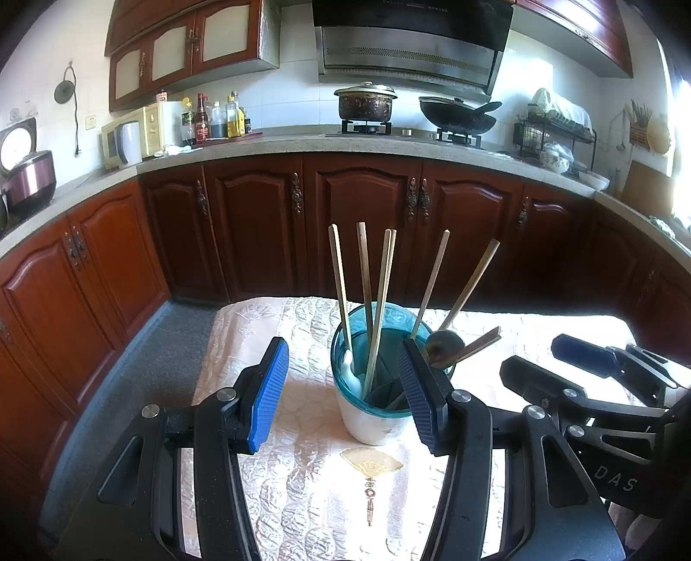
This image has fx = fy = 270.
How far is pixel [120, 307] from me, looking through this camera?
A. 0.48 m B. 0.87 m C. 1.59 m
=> B
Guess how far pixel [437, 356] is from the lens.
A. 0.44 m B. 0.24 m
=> B
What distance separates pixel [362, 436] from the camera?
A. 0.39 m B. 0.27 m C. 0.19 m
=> B
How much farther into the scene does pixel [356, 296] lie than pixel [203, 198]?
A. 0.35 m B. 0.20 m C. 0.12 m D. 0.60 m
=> B
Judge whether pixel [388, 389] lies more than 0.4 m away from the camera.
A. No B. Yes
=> A
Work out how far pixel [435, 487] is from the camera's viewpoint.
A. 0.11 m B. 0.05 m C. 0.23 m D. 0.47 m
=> C
